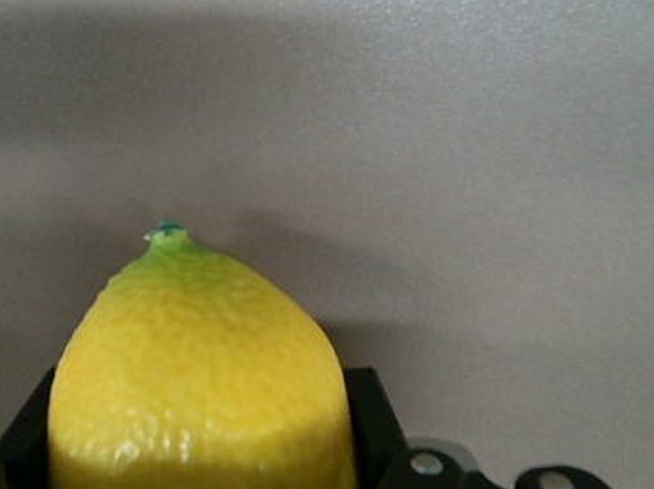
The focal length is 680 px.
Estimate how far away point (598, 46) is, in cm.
15.1
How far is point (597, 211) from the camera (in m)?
0.159
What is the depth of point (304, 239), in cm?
16.1
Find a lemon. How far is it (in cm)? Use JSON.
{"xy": [202, 428], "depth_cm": 11.1}
